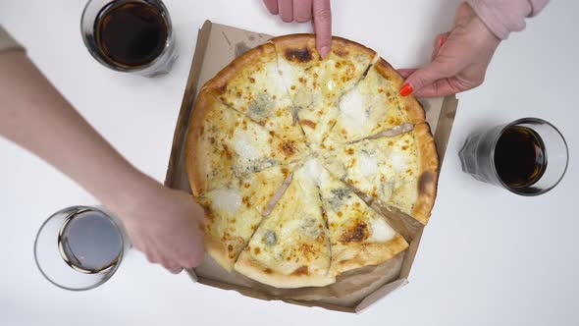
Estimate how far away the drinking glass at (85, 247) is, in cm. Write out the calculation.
Edges: (33, 247), (126, 247)
Actual span ≈ 10.0 cm
Apparent span = 126 − 33 = 93 px
Focal length ≈ 560 px
Depth = focal length × actual span / apparent span = 560 × 10.0 / 93 = 60.2 cm
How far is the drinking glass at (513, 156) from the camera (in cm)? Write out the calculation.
Edges: (459, 156), (569, 156)
Actual span ≈ 11.9 cm
Apparent span = 569 − 459 = 110 px
Depth = focal length × actual span / apparent span = 560 × 11.9 / 110 = 60.6 cm
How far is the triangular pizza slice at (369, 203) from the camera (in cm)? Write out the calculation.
Edges: (308, 157), (332, 267)
Actual span ≈ 13.1 cm
Apparent span = √((332 − 308)² + (267 − 157)²) = 113 px
Depth = focal length × actual span / apparent span = 560 × 13.1 / 113 = 64.9 cm
